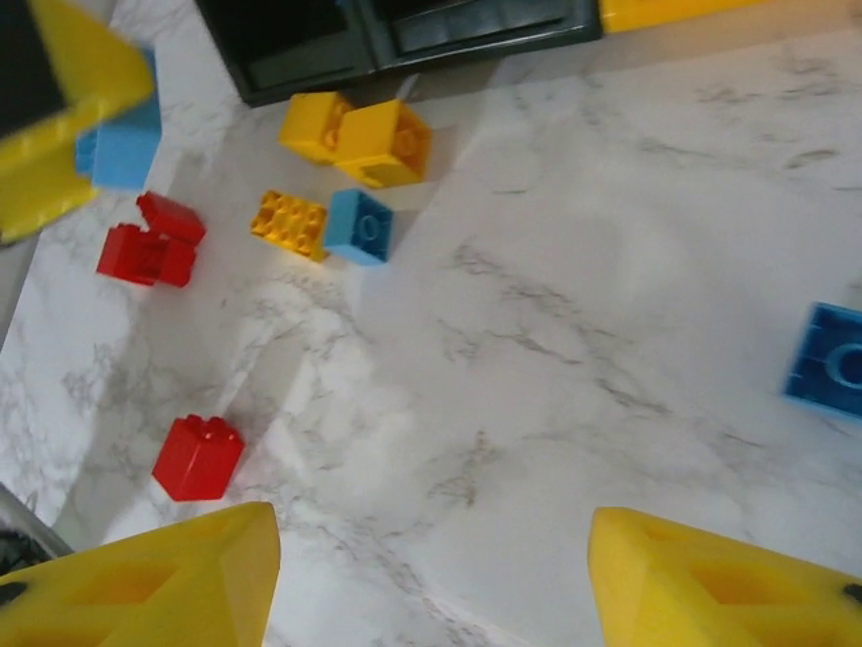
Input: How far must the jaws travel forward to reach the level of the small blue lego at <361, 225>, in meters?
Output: 0.205 meters more.
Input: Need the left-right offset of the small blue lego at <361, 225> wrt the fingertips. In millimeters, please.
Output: 39 millimeters to the left.
